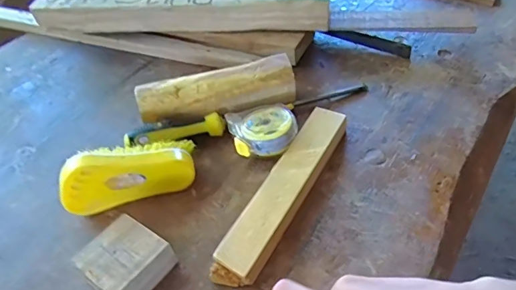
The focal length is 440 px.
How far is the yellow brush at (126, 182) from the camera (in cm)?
44.2
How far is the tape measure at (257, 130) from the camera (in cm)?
49.0
